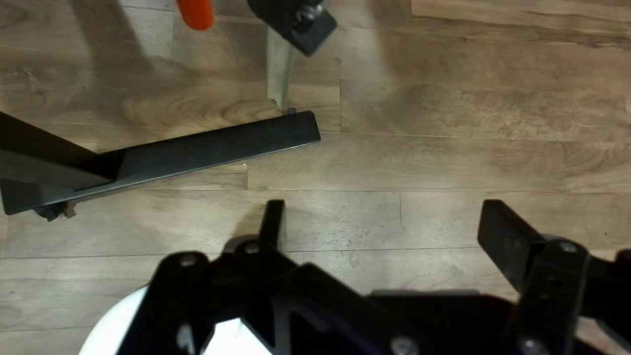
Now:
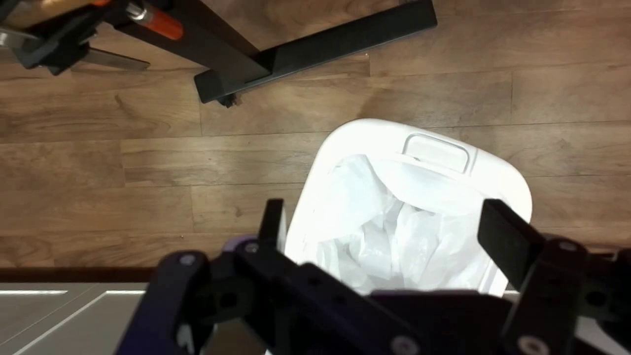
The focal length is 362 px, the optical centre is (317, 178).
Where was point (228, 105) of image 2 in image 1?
[52, 217]
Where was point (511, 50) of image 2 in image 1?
[397, 171]
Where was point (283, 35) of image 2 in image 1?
[143, 136]
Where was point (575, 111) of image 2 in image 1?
[462, 236]
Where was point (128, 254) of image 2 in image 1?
out of view
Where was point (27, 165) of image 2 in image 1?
out of view
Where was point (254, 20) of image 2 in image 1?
[107, 115]
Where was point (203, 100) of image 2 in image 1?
[7, 211]
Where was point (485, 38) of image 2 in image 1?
[371, 157]
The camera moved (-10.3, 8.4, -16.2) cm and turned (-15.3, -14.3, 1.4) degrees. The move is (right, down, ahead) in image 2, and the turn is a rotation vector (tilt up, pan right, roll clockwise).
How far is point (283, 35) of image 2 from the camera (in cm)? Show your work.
Same point in image 1: (143, 136)
Lens distortion: small
With the camera's turn undone = (143, 136) rotated by (15.3, 14.3, -1.4) degrees = (235, 43)
Shift in x = 235 - 283 = -48 px
Pixels from centre = 235 - 317 = -82 px
Depth = (focal length · move right - pixels from centre · move ahead) / shift = (362 · (-10.3) - (-82) · (-16.2)) / (-48) = (-3728.6 - 1328.4) / (-48) = -5057 / (-48) = 105.4 cm
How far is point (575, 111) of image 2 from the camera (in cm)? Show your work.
Same point in image 1: (462, 236)
Lens distortion: small
With the camera's turn undone = (462, 236) rotated by (15.3, 14.3, -1.4) degrees = (581, 134)
Shift in y = 134 - 111 = 23 px
Pixels from centre = 134 - 178 = -44 px
Depth = (focal length · move down - pixels from centre · move ahead) / shift = (362 · 8.4 - (-44) · (-16.2)) / 23 = (3040.8 - 712.8) / 23 = 2328 / 23 = 101.2 cm
